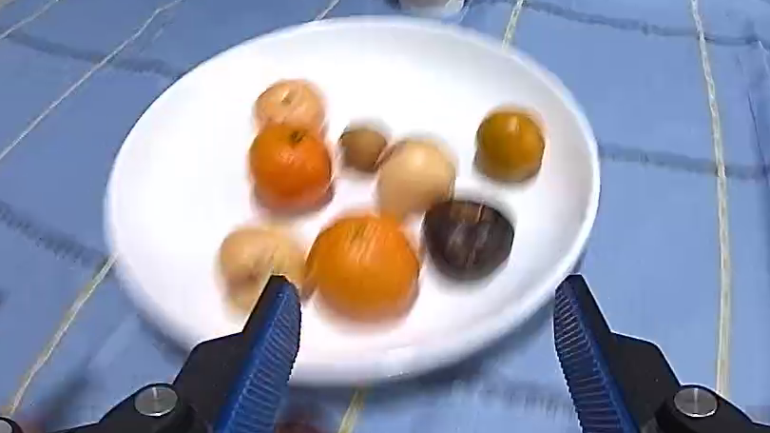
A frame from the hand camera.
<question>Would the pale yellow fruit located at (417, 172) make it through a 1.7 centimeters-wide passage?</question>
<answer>No</answer>
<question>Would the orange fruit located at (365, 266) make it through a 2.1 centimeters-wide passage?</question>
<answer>No</answer>
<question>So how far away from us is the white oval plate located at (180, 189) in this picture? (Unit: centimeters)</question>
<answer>30.1 centimeters</answer>
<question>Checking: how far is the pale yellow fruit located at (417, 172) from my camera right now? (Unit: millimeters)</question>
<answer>281 millimeters</answer>
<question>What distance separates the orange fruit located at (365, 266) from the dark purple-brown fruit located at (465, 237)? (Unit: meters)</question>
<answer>0.050 meters</answer>
